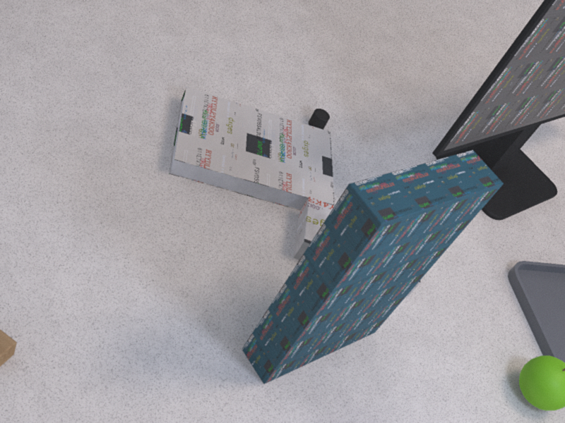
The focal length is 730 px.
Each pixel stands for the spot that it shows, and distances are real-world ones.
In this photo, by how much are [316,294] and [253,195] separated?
1.109ft

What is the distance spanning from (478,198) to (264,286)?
319 mm

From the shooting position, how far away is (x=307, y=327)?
2.548ft

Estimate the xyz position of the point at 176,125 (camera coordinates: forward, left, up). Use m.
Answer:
(1.096, 0.158, 0.128)

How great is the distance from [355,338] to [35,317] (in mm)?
390

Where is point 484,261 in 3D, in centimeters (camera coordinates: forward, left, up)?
(116.0, -31.9, -8.0)

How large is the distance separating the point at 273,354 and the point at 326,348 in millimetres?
92

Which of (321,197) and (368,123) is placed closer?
(321,197)

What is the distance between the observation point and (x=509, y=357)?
3.416 feet

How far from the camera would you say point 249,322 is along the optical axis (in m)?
0.910

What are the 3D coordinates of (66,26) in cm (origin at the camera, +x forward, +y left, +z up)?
(115.2, 34.0, 29.2)

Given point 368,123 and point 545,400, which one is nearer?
point 545,400

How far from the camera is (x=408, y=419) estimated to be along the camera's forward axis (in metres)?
0.905

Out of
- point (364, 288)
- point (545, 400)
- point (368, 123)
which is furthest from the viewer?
point (368, 123)

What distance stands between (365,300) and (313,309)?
92mm

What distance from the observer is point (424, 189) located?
71.1 cm

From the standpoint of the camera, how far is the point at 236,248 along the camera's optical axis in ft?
3.221

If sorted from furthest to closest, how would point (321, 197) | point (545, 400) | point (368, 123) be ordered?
1. point (368, 123)
2. point (321, 197)
3. point (545, 400)

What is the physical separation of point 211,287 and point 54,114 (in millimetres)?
338

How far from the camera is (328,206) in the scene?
104.7 centimetres

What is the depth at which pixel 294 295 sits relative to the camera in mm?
776

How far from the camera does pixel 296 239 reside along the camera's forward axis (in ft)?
3.384

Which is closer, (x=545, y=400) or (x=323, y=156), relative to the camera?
(x=545, y=400)
